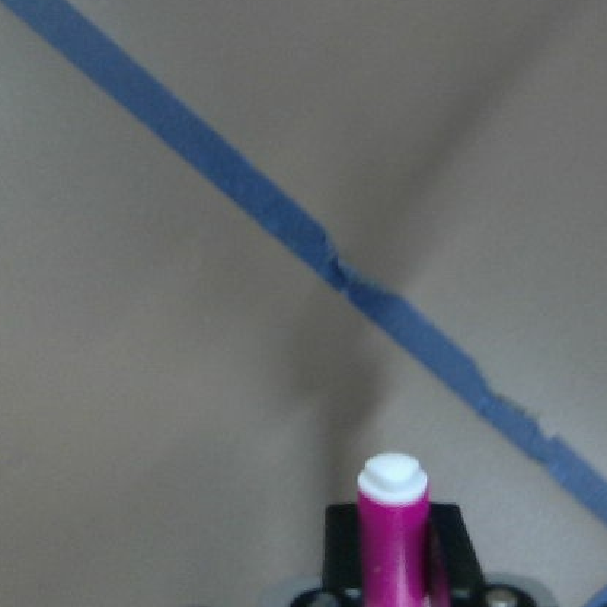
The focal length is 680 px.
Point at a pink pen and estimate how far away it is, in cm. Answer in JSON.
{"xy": [393, 566], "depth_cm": 12.8}
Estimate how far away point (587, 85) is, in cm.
16.4
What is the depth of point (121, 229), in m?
0.168
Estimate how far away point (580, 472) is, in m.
0.191
